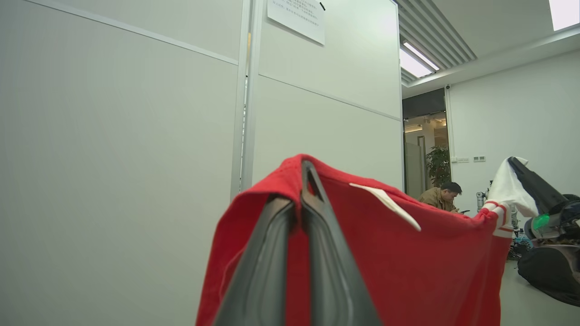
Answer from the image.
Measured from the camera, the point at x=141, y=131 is 0.5 meters away.
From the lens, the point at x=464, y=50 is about 1.9 meters away.
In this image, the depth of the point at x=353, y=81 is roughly 0.9 meters.
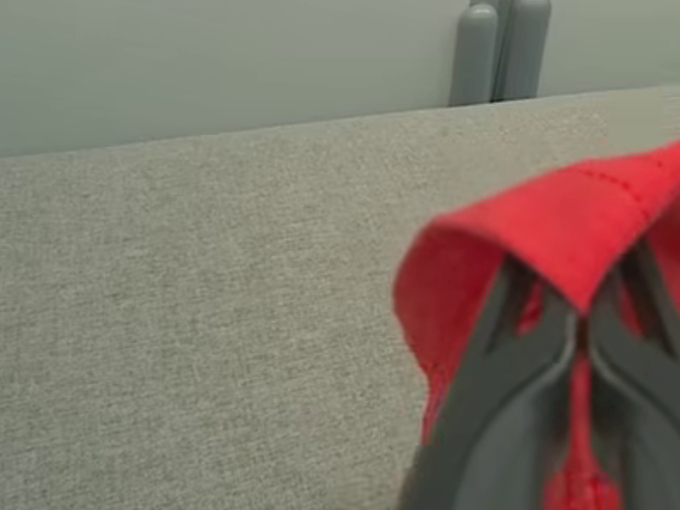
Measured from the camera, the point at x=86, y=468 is 0.3 meters away.
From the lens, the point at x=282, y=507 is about 0.3 meters away.
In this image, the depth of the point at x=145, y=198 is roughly 0.4 meters.
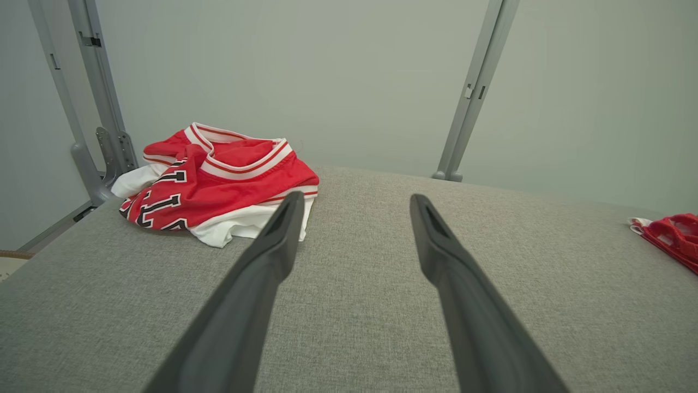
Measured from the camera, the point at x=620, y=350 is 0.2 meters away.
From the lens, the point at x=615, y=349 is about 0.2 meters away.
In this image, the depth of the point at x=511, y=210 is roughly 0.4 meters.
